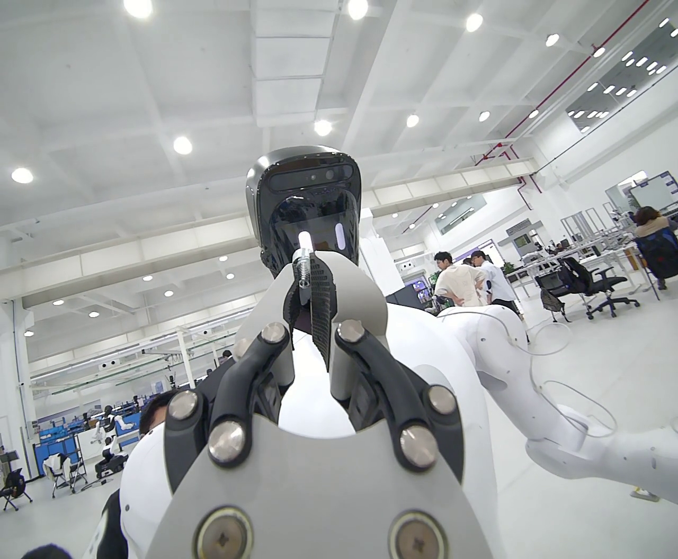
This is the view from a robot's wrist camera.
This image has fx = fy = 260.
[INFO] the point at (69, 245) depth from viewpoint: 431 cm
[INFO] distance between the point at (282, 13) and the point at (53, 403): 787 cm
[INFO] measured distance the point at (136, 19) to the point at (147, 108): 97 cm
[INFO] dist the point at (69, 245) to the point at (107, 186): 154 cm
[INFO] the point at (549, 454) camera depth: 39 cm
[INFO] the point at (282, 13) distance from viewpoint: 262 cm
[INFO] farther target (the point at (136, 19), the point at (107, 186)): the point at (107, 186)
